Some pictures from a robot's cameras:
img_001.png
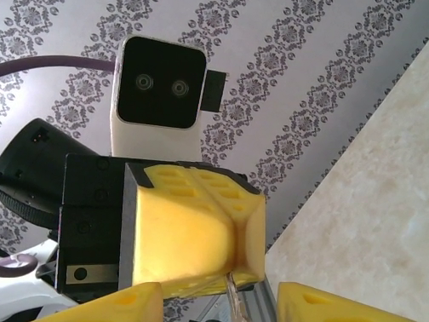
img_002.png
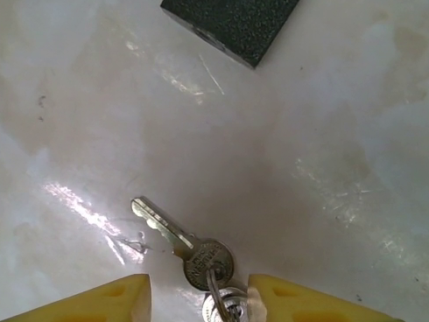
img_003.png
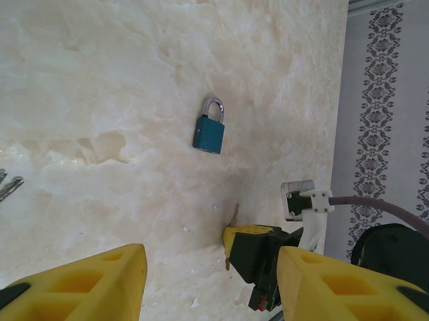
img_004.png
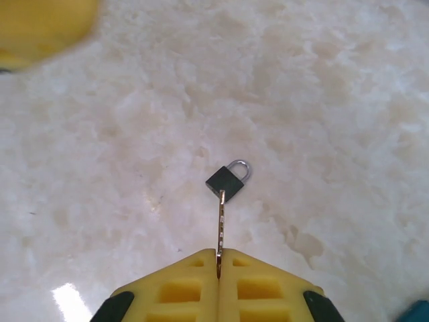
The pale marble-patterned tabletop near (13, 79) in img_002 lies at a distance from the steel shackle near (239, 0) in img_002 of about 7.8 cm.
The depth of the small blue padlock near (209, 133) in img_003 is 29.0 cm.
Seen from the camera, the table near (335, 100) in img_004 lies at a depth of 34.0 cm.
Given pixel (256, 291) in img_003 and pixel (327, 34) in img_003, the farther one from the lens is pixel (327, 34) in img_003.
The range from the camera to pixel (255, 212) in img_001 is 11.1 cm.
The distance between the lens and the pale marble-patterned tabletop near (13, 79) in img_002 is 11.1 cm.
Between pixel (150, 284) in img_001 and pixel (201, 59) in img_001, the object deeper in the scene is pixel (201, 59) in img_001.
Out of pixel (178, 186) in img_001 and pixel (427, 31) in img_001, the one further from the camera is pixel (427, 31) in img_001.
